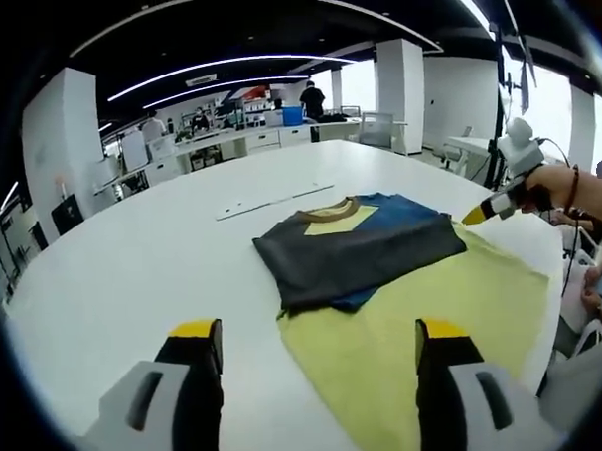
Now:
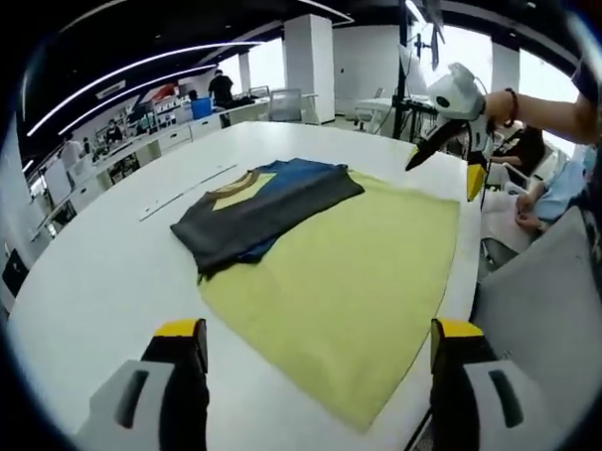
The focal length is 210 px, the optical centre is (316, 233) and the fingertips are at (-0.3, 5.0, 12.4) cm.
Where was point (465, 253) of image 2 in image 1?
[545, 337]
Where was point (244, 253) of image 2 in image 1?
[340, 299]
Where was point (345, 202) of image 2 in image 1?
[447, 259]
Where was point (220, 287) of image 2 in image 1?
[304, 331]
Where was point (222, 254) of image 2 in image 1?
[314, 293]
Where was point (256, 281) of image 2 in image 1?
[349, 336]
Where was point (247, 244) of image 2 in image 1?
[345, 289]
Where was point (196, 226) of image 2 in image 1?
[284, 249]
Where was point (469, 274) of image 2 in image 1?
[543, 361]
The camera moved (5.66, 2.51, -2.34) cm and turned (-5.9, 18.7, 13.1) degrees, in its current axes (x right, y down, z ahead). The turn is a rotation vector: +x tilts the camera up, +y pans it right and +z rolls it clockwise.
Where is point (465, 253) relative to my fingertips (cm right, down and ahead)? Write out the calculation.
In image 1: (545, 337)
Lens distortion: too large to triangulate
Estimated depth ≈ 23.9 cm
Right of the camera ≈ 20.9 cm
Down from the camera ≈ 2.9 cm
Offset = (right, down, depth) - fingertips = (20.9, 2.9, 23.9) - (-0.3, 5.0, 12.4) = (21.2, -2.1, 11.5) cm
Would the fingertips close on that exact spot? no
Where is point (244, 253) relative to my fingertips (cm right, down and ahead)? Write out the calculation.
In image 1: (340, 299)
Lens distortion: too large to triangulate
Estimated depth ≈ 25.1 cm
Right of the camera ≈ -8.9 cm
Down from the camera ≈ 2.6 cm
Offset = (right, down, depth) - fingertips = (-8.9, 2.6, 25.1) - (-0.3, 5.0, 12.4) = (-8.6, -2.4, 12.7) cm
Would the fingertips close on that exact spot? no
